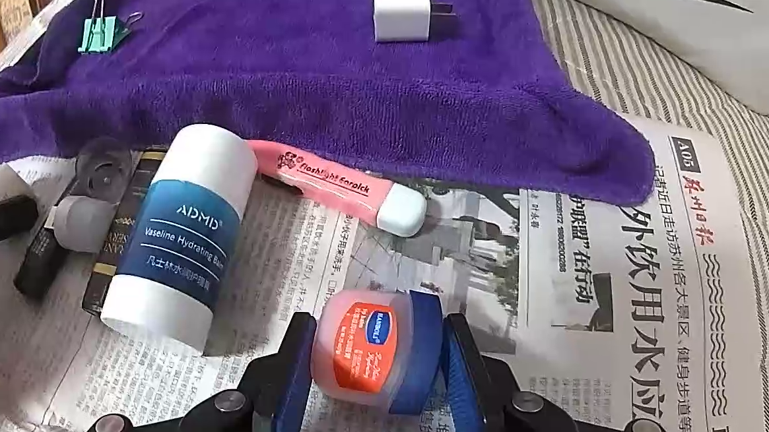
- If this image were displayed mirrored, would the cylinder at <164, 289> show up on the right or left half?
- right
- On a centred gripper, which side is a bumper pad against the cylinder at <164, 289> least needed, right or left?
- right
